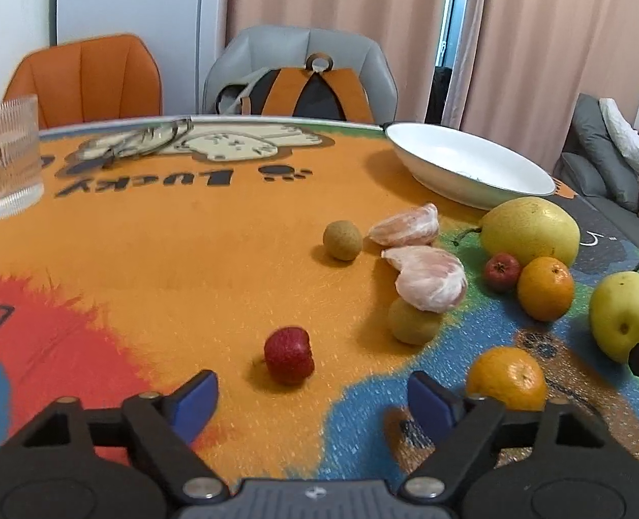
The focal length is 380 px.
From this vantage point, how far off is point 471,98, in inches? 61.2
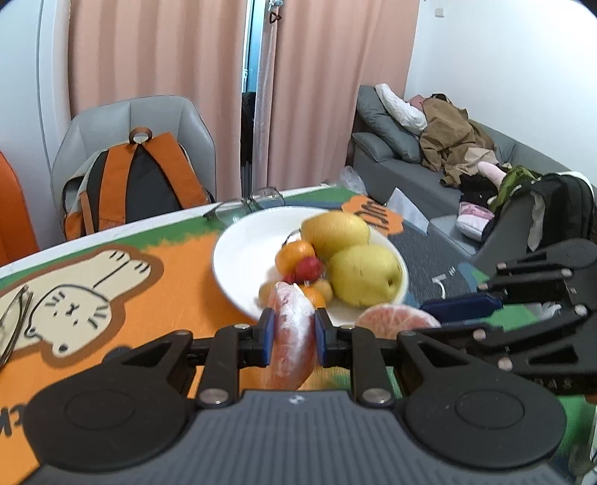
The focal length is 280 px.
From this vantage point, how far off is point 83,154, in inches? 21.0
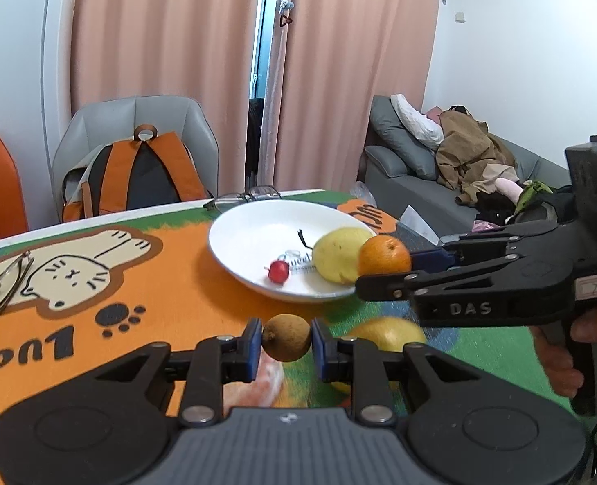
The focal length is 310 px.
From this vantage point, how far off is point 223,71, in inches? 51.5
